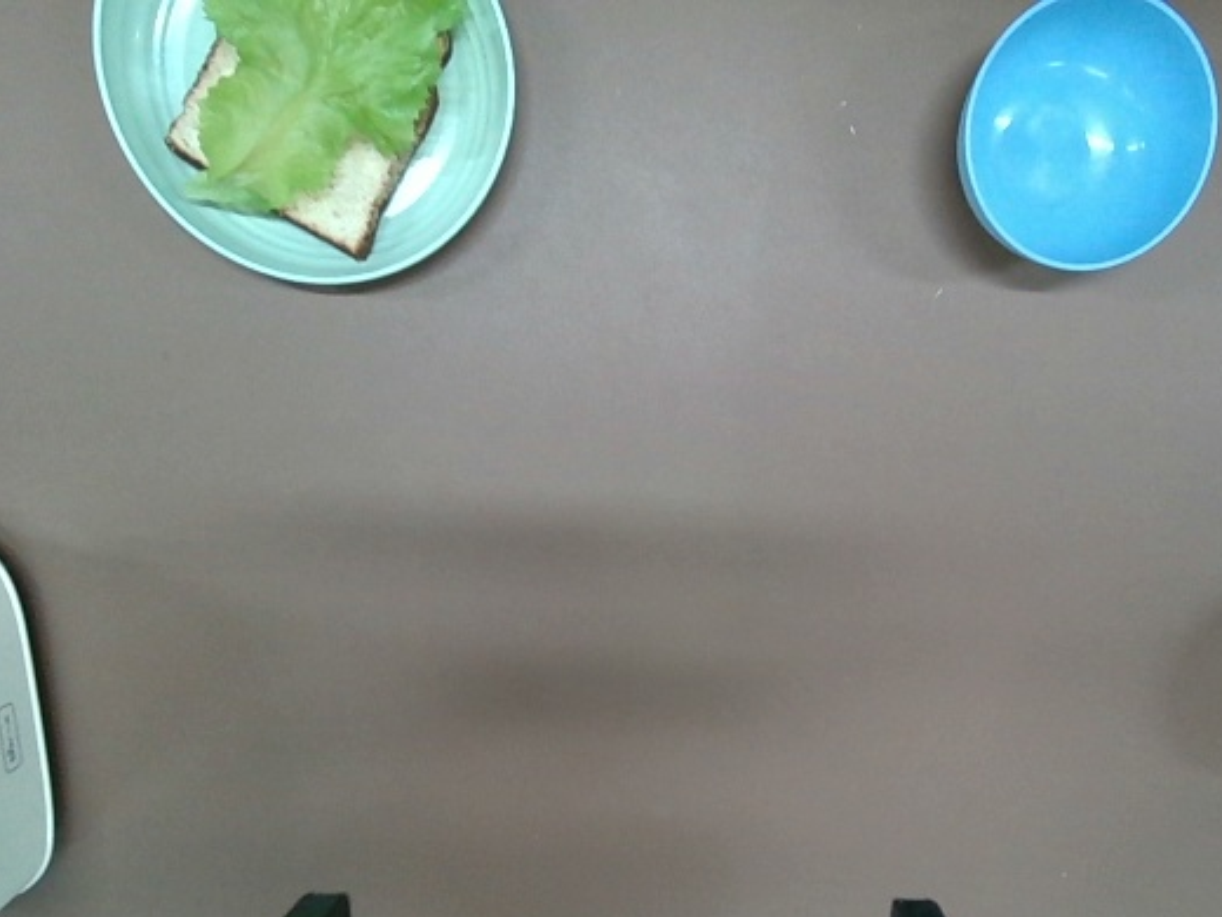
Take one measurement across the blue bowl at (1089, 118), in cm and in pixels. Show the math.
Physical size: about 13.9 cm
Edge pixels: (959, 135), (1216, 135)
Apparent size = 1216 - 959 = 257 px
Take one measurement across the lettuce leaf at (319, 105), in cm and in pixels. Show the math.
Physical size: about 10.4 cm
Edge pixels: (203, 105), (424, 105)
Apparent size = 424 - 203 = 221 px
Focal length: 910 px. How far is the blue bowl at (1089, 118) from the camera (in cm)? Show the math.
Distance = focal length * physical size / apparent size = 910 * 13.9 / 257 = 49.2 cm
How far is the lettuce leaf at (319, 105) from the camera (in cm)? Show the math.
Distance = focal length * physical size / apparent size = 910 * 10.4 / 221 = 42.8 cm
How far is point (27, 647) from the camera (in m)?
0.509
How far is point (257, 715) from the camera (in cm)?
54.7
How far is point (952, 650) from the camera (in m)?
0.576
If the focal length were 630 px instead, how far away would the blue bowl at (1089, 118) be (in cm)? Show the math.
Distance = focal length * physical size / apparent size = 630 * 13.9 / 257 = 34.1 cm
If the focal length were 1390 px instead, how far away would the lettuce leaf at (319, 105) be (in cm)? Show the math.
Distance = focal length * physical size / apparent size = 1390 * 10.4 / 221 = 65.4 cm
